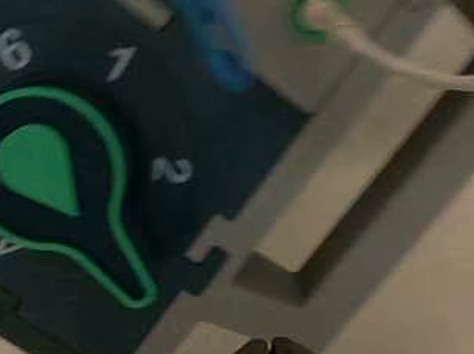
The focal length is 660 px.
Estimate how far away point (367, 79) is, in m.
0.176
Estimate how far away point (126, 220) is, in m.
0.175
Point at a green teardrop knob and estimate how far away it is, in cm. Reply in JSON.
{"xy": [47, 178], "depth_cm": 16.6}
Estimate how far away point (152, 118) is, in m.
0.181
